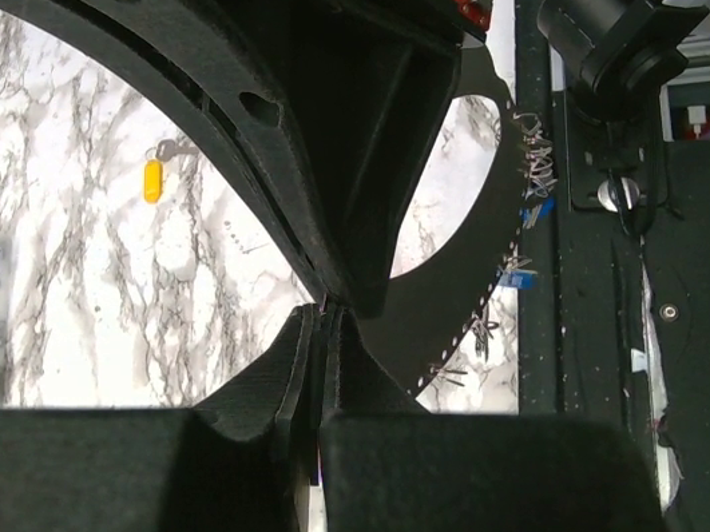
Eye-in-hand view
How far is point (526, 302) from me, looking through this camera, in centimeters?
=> 42.4 cm or so.
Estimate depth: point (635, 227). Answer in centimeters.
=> Looks like 40.5 cm.
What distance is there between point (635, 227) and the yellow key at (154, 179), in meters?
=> Approximately 0.464 m.
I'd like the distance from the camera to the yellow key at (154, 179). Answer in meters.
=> Roughly 0.558 m from the viewpoint.
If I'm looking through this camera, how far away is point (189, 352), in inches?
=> Close to 19.6 in.
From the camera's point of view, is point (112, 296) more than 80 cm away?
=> No.
